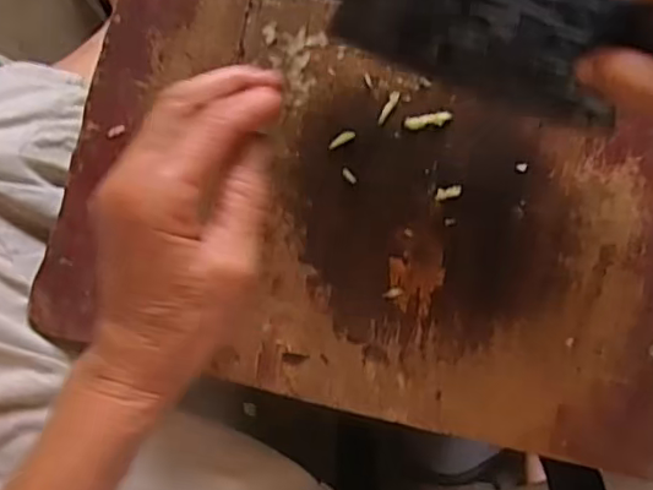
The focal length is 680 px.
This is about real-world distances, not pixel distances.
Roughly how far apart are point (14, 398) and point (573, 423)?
1.008 ft

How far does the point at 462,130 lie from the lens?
363 millimetres

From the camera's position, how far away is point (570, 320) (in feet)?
1.194

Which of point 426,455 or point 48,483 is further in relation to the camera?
point 426,455

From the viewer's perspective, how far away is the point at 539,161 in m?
0.359

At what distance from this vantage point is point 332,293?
1.227 ft

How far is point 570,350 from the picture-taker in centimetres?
36.4

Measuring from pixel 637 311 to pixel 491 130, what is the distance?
122 mm

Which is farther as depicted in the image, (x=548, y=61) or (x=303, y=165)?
(x=303, y=165)

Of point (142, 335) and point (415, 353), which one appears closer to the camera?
point (142, 335)

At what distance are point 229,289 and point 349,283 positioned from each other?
0.342 feet

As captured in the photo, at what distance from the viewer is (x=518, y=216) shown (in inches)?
14.28

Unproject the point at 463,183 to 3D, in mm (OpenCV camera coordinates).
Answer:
(73, -33, 364)

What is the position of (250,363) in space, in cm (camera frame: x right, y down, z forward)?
(-4.2, 6.6, 37.7)

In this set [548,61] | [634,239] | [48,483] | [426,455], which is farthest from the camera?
[426,455]

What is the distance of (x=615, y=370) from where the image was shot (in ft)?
1.186

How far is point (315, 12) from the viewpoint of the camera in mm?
365

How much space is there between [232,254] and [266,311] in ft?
0.329

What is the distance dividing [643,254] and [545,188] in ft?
0.201

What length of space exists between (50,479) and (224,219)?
126 millimetres

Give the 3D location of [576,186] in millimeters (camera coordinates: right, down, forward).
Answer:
(130, -30, 360)

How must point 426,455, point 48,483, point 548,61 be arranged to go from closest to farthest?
point 48,483 → point 548,61 → point 426,455

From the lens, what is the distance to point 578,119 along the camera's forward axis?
12.84 inches
